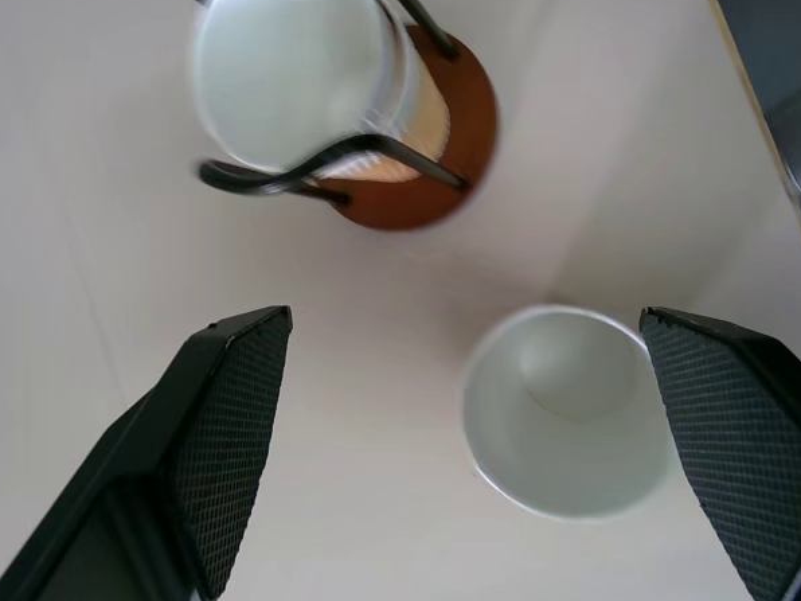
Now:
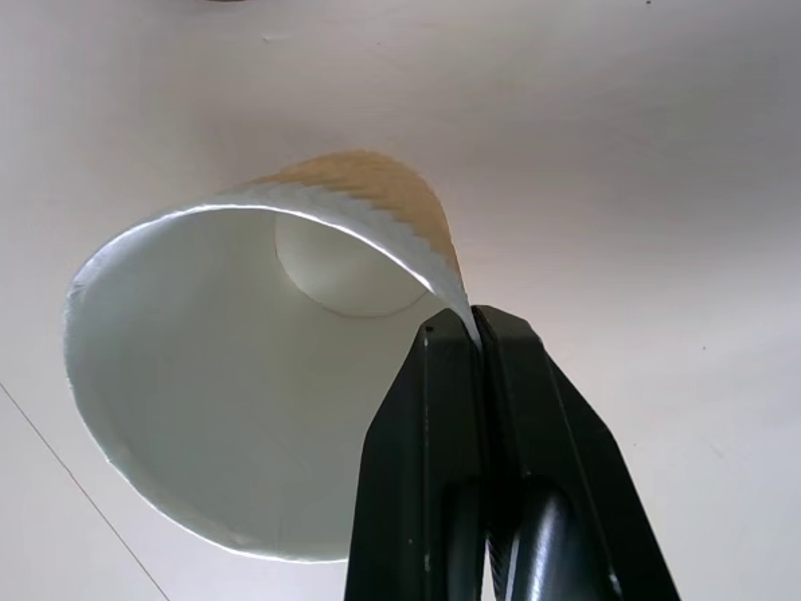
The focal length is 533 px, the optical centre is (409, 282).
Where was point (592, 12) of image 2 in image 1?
[626, 269]
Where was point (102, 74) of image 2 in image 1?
[280, 257]
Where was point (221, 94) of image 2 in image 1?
[358, 283]
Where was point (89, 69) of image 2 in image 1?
[272, 253]
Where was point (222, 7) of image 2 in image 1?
[372, 229]
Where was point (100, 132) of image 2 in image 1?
[266, 294]
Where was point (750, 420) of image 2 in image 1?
out of view
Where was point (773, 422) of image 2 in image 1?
out of view
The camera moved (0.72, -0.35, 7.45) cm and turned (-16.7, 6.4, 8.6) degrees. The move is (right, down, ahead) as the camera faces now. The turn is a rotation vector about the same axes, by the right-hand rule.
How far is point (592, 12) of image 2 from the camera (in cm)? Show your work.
Same point in image 1: (626, 269)
Lens distortion: small
Without the rotation = (626, 269) rotated by (16.7, -6.4, -8.6) degrees = (553, 83)
Disparity in y = 83 − 12 = 71 px
Pixels from centre = 83 − 282 = -199 px
Depth = (focal length × move down − pixels from centre × move ahead) / disparity = (533 × (-0.35) − (-199) × 7.45) / 71 = (-186.55 − (-1482.55)) / 71 = 1296 / 71 = 18.3 cm
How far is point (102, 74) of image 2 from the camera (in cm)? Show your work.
Same point in image 1: (280, 257)
Lens distortion: small
Without the rotation = (280, 257) rotated by (16.7, -6.4, -8.6) degrees = (191, 118)
Disparity in x = 191 − 102 = 89 px
Pixels from centre = 191 − 409 = -218 px
Depth = (focal length × move right − pixels from centre × move ahead) / disparity = (533 × 0.72 − (-218) × 7.45) / 89 = (383.76 − (-1624.1)) / 89 = 2007.86 / 89 = 22.6 cm
